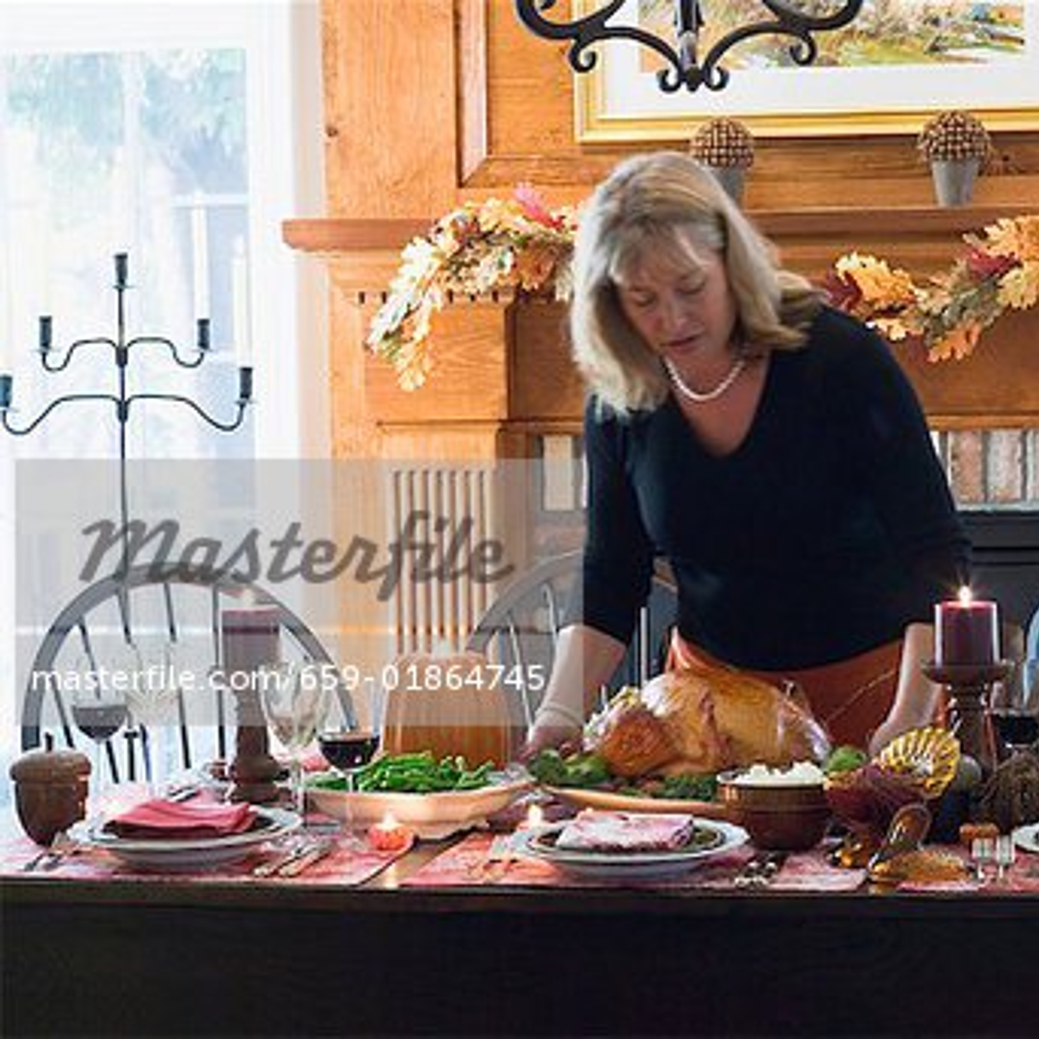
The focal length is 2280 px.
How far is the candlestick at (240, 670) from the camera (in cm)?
228.9
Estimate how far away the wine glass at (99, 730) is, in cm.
230.1
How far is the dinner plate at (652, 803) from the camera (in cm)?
213.7
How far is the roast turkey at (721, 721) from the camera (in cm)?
221.9
